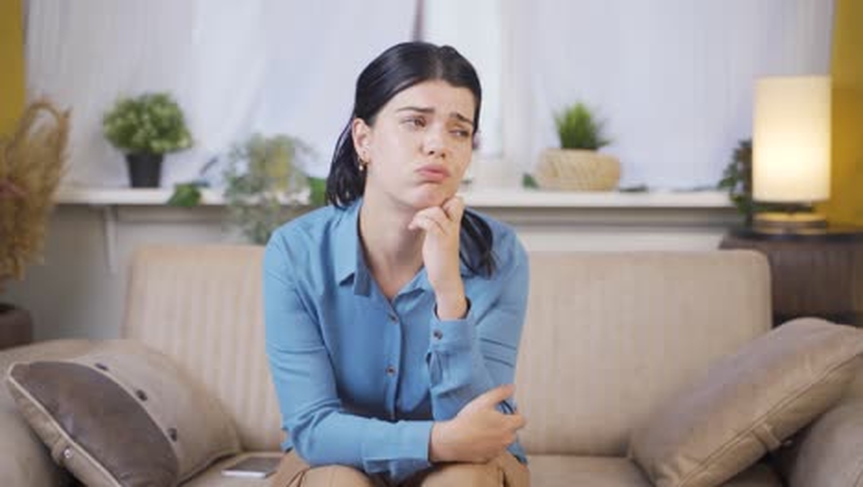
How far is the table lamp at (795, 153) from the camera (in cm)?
277.1
